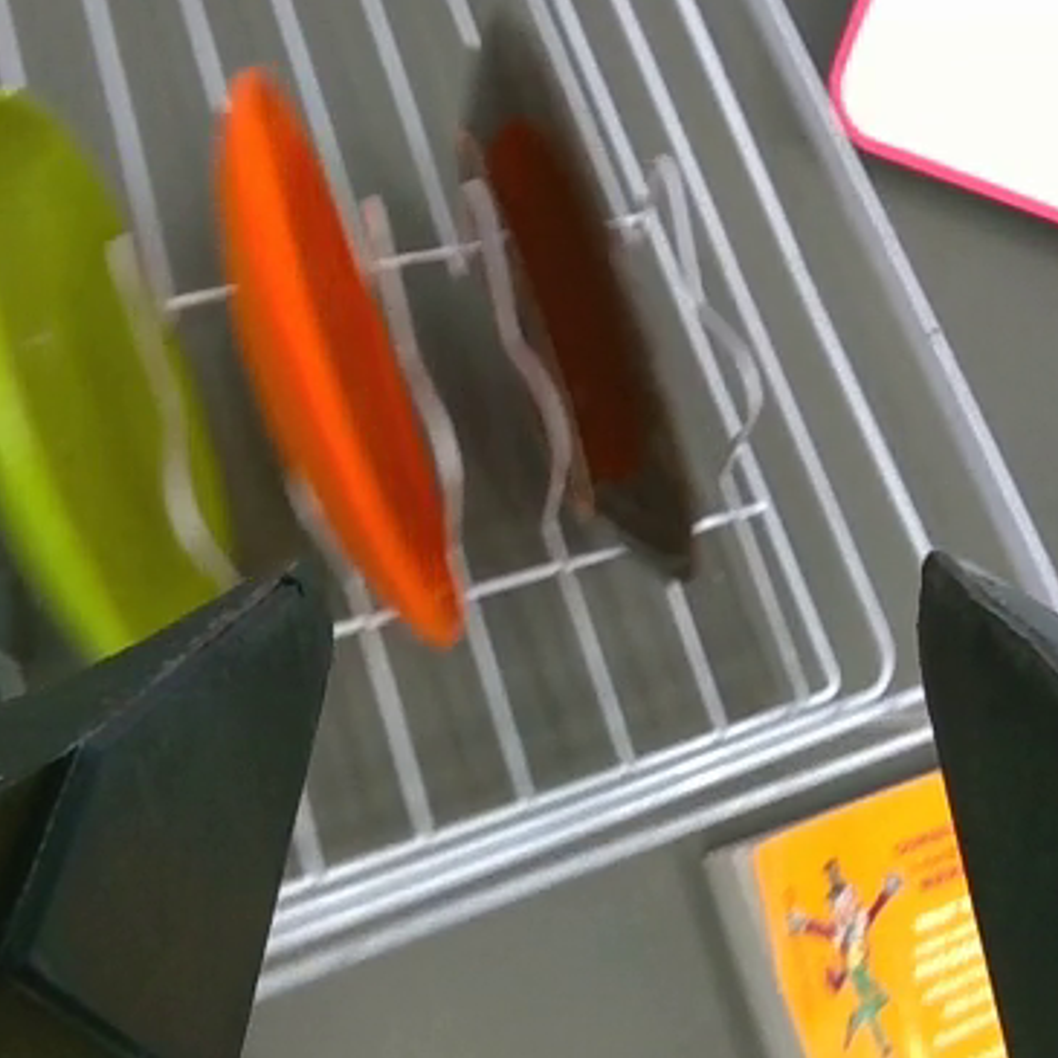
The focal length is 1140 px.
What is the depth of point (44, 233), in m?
0.253
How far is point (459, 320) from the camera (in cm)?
38.5
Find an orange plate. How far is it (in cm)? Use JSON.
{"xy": [311, 323], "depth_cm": 22.0}
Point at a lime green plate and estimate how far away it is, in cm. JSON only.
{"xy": [79, 410], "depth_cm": 24.1}
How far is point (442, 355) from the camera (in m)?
0.378
